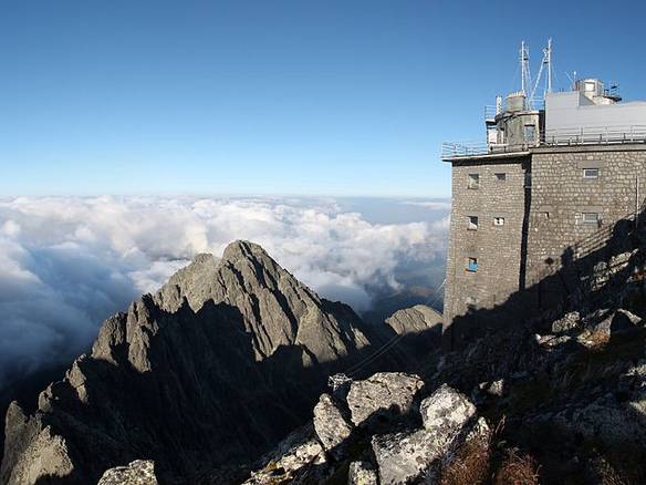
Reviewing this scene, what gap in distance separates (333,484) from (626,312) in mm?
12335

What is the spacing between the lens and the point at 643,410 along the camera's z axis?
35.4 ft

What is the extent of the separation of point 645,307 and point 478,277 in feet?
71.6

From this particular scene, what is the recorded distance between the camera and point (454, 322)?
45379 mm

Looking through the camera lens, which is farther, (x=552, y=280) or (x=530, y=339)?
(x=552, y=280)

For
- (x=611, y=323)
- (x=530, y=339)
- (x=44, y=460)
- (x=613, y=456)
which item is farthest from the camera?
(x=44, y=460)

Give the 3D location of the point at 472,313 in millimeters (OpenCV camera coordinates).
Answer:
(12862, 6113, 44069)

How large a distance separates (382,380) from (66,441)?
228 ft

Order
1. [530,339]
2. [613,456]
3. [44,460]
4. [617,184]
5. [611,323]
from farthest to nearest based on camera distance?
[44,460] → [617,184] → [530,339] → [611,323] → [613,456]

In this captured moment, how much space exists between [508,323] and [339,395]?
76.2 feet

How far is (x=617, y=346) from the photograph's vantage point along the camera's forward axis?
17021 mm

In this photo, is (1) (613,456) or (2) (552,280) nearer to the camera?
(1) (613,456)

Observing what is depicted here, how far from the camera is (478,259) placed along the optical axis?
1713 inches

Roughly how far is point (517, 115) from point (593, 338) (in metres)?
30.2

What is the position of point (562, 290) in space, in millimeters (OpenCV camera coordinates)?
(17694, 3555, 37836)

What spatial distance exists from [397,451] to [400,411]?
749 centimetres

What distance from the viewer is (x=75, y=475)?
69.0 meters

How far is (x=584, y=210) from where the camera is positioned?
36688mm

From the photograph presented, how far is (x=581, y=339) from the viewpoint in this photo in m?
18.9

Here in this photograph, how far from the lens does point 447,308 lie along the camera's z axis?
4598cm

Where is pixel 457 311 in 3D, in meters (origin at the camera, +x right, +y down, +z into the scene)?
(11.82, 6.07, 45.19)

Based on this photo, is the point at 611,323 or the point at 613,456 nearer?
the point at 613,456

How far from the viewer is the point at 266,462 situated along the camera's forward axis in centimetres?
2182
